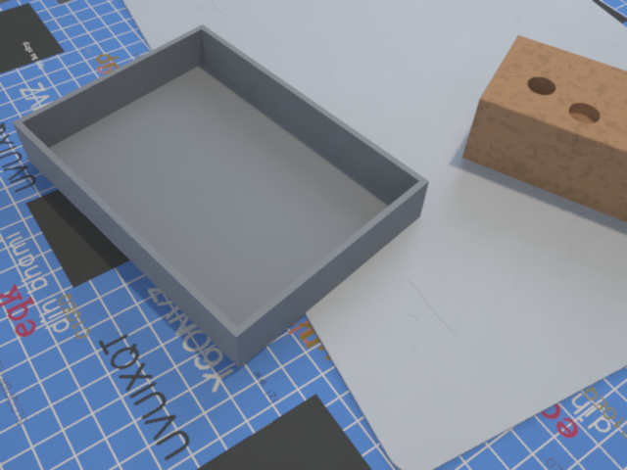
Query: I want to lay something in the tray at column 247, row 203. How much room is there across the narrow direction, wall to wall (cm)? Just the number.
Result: 11.4
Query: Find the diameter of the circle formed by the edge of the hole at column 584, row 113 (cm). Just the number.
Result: 1.5
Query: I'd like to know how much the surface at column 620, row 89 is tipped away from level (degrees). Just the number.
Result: 0
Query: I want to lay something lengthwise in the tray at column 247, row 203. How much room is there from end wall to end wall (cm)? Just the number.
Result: 16.1
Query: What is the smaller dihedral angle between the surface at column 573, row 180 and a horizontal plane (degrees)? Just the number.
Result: 90
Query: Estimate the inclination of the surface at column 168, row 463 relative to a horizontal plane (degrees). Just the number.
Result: 0
